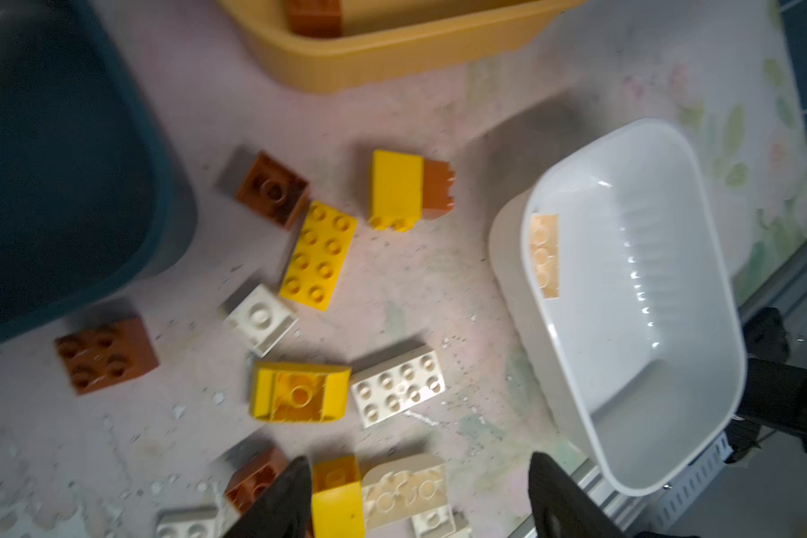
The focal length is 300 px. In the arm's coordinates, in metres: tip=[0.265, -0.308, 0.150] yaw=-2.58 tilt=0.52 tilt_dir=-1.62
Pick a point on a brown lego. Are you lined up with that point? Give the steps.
Brown lego: at (106, 355)
Where the gripper would land: (359, 353)
Gap right in the picture ≈ -0.140 m
Gap up in the picture ≈ 0.014 m
Picture right, in the arm's axes = (cos(yaw), sin(yaw)) = (cos(-2.58), sin(-2.58)) = (-0.846, -0.533)
Picture up, in the arm's axes = (-sin(yaw), cos(yaw)) = (0.533, -0.846)
Move = gap right × picture right + gap up × picture up = -0.140 × (-0.846, -0.533) + 0.014 × (0.533, -0.846) = (0.126, 0.063) m
Target = tip + move = (0.265, -0.308) + (0.126, 0.063) = (0.391, -0.245) m
Distance to move = √(0.126² + 0.063²) = 0.141 m
Lined up (within 0.02 m)? 0.141 ≥ 0.02, so no
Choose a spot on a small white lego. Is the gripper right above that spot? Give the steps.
Small white lego: at (261, 320)
Where the gripper would land: (359, 353)
Gap right in the picture ≈ -0.064 m
Gap up in the picture ≈ 0.027 m
Picture right, in the arm's axes = (cos(yaw), sin(yaw)) = (cos(-2.58), sin(-2.58)) = (-0.846, -0.533)
Picture up, in the arm's axes = (-sin(yaw), cos(yaw)) = (0.533, -0.846)
Move = gap right × picture right + gap up × picture up = -0.064 × (-0.846, -0.533) + 0.027 × (0.533, -0.846) = (0.069, 0.011) m
Target = tip + move = (0.265, -0.308) + (0.069, 0.011) = (0.334, -0.297) m
Distance to move = √(0.069² + 0.011²) = 0.070 m
Lined up (within 0.02 m)? 0.070 ≥ 0.02, so no
